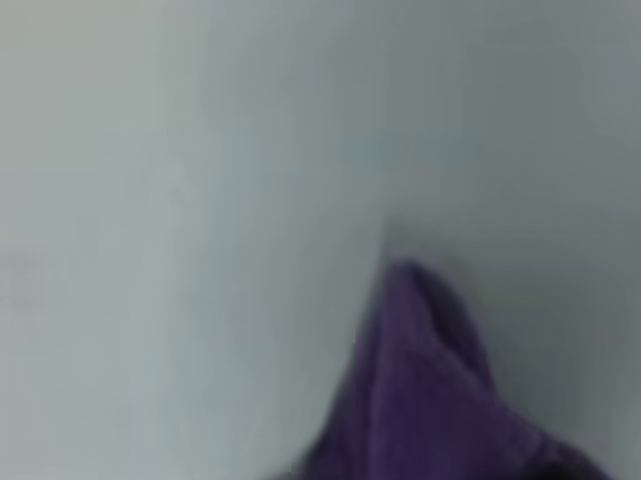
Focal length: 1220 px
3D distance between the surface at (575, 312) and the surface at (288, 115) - 8 cm
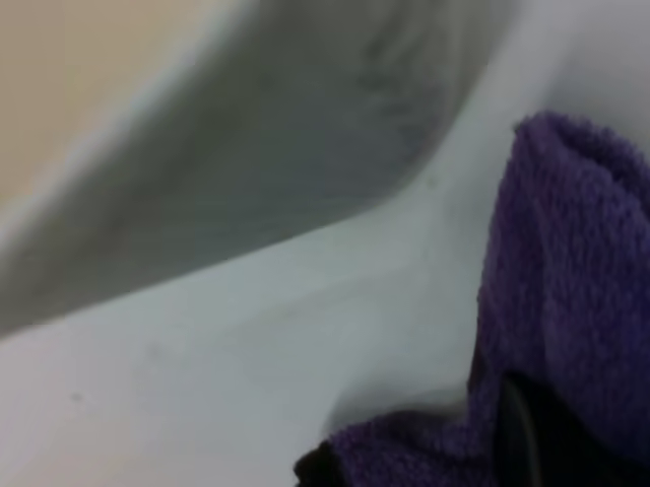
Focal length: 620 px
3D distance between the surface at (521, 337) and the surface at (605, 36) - 6 cm
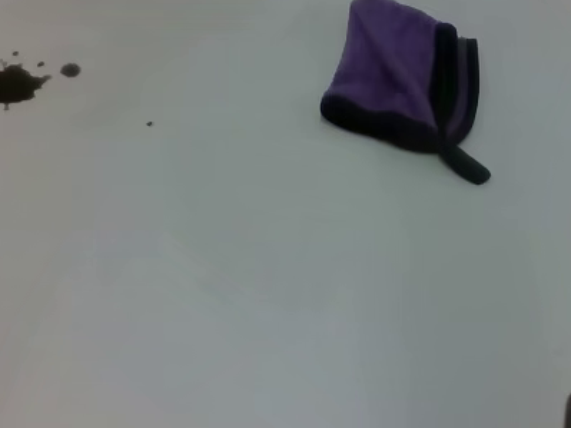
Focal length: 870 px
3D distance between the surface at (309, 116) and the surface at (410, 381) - 20 cm
